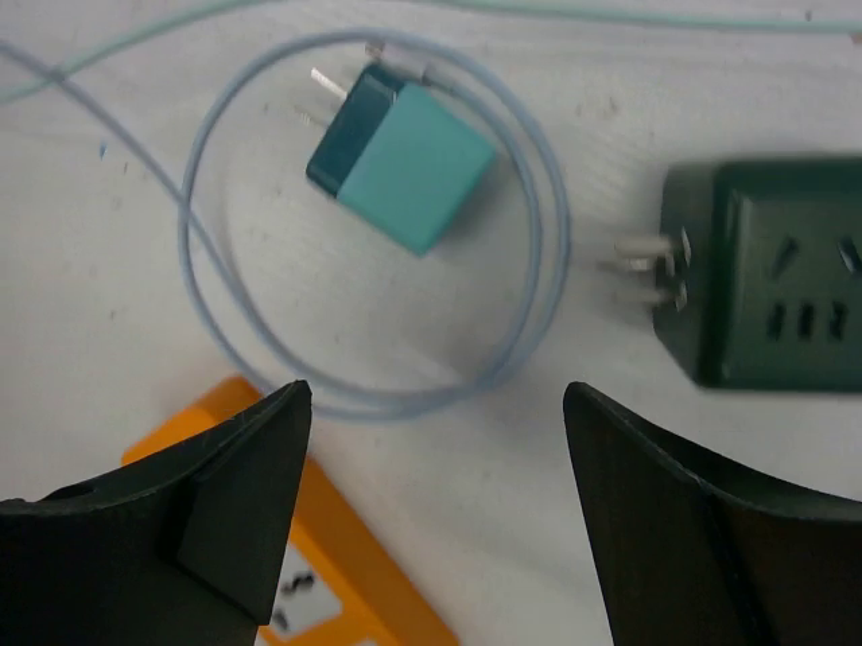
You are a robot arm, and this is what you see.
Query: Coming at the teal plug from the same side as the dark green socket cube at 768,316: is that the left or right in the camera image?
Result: right
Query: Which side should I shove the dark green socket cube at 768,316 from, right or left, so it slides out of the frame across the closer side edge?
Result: left
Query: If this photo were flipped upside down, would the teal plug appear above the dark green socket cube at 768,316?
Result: no
